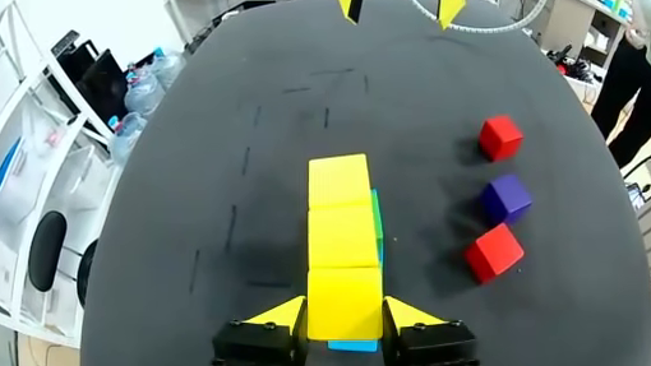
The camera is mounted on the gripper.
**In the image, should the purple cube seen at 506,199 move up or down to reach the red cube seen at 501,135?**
Up.

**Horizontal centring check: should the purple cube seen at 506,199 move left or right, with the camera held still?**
Left.

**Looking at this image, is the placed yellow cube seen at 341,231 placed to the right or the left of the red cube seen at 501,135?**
Left.

